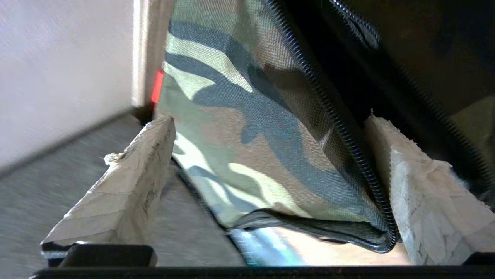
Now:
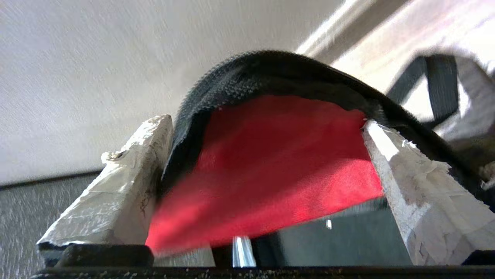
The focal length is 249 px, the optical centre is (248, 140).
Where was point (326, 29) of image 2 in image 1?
out of view
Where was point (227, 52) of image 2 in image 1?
out of view
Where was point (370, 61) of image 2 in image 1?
out of view
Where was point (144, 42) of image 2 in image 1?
out of view
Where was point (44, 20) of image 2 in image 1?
out of view
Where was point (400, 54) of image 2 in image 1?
out of view
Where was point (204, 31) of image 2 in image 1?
out of view
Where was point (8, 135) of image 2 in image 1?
out of view
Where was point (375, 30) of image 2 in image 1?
out of view
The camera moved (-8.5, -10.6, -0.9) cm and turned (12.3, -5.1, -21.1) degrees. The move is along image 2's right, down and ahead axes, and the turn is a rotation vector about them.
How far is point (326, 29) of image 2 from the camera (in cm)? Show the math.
In image 1: out of view, so can't triangulate
Depth: about 33.2 cm
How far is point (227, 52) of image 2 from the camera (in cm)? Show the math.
In image 1: out of view, so can't triangulate
Depth: about 33.1 cm
